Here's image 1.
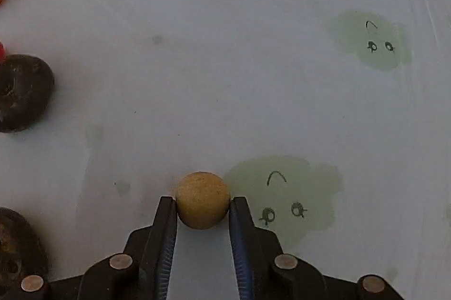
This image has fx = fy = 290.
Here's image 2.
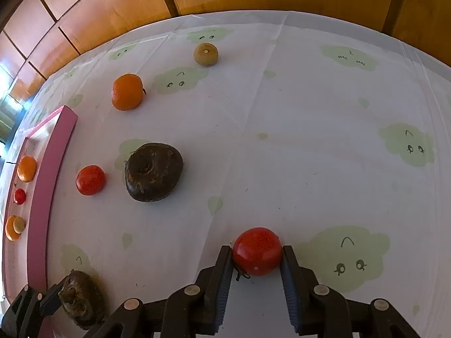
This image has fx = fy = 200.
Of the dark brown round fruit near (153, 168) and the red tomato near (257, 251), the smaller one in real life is the red tomato.
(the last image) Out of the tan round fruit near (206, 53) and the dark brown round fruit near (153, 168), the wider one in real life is the dark brown round fruit.
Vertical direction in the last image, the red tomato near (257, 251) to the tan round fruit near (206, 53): up.
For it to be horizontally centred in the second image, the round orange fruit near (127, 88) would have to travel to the right.
